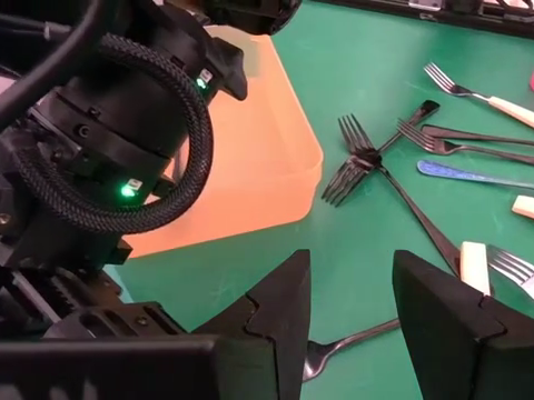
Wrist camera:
[INFO] amber tray visible: yes
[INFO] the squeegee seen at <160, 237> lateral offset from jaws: no squeegee in view
